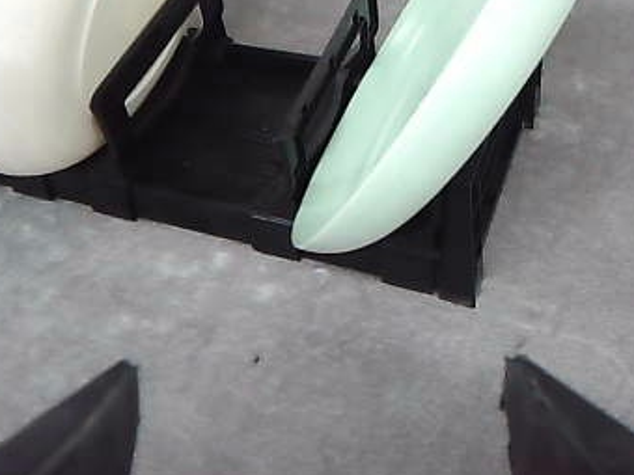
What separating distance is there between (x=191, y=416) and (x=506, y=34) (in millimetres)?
199

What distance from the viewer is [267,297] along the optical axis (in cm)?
37.4

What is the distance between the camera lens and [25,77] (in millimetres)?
314

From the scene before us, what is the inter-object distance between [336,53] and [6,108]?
13.6 centimetres

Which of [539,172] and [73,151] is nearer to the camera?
[73,151]

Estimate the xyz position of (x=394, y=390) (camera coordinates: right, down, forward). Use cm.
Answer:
(3.1, 6.1, 33.9)

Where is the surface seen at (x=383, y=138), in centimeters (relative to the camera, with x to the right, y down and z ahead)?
(2.9, -4.3, 36.3)

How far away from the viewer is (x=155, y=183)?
0.421 meters

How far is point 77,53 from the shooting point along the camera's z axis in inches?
12.94

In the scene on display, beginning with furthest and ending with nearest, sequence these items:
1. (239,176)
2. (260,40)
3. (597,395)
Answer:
1. (260,40)
2. (239,176)
3. (597,395)

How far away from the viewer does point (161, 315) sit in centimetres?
37.7

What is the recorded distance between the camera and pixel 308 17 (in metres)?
0.494

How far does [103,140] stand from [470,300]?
0.178 meters

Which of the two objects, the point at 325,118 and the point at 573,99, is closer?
the point at 325,118

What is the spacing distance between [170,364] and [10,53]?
0.467ft

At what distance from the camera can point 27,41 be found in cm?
30.5

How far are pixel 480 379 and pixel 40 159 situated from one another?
201 millimetres

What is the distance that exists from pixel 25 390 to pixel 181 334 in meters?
0.069

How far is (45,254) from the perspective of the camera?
408 mm

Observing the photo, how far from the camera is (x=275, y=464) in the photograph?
32.8cm

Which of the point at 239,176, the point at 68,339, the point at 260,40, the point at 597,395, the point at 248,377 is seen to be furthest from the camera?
the point at 260,40

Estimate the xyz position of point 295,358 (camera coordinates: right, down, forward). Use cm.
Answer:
(-0.9, 5.0, 35.4)
